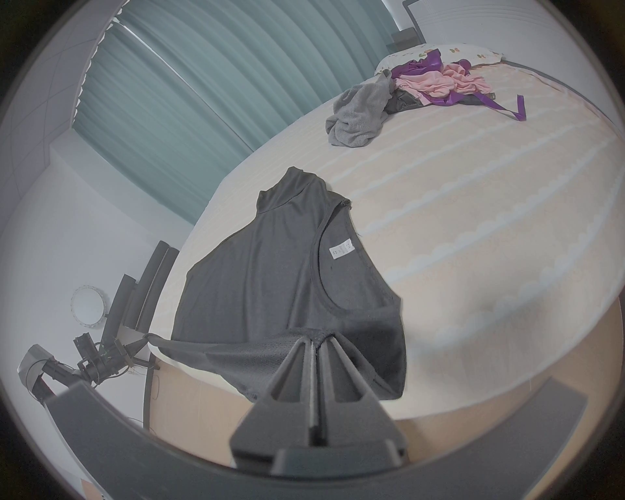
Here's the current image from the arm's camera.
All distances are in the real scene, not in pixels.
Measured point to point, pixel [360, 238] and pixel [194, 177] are 224.5 centimetres apart.
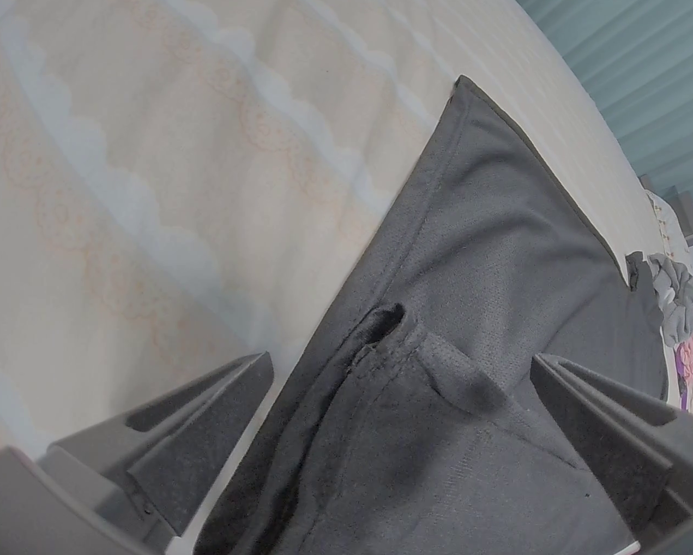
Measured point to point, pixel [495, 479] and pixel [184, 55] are 24.1 centimetres apart.
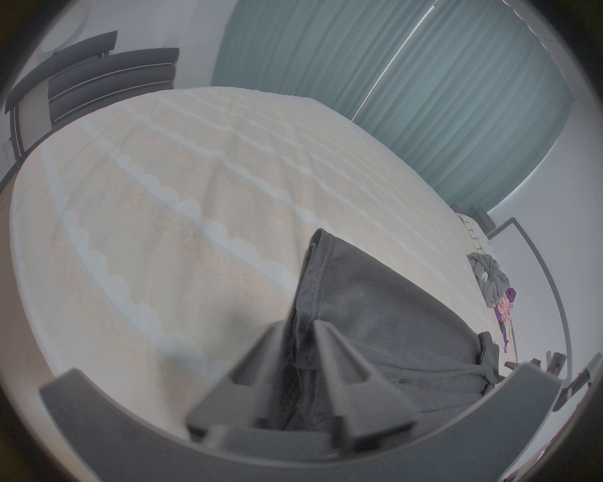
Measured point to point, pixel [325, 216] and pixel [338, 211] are 2.9 centimetres apart.
